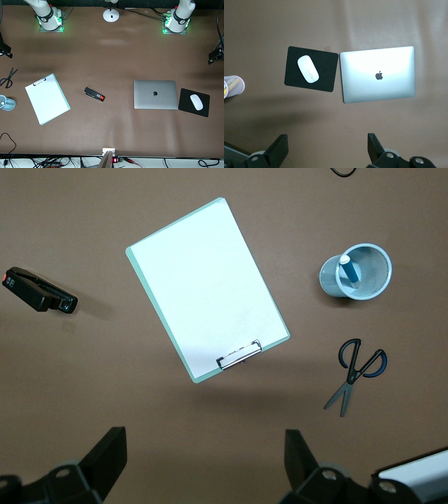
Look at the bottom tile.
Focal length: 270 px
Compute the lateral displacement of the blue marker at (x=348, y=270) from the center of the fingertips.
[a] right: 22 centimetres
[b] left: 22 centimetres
a
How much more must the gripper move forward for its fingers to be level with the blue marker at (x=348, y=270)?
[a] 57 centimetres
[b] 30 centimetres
b
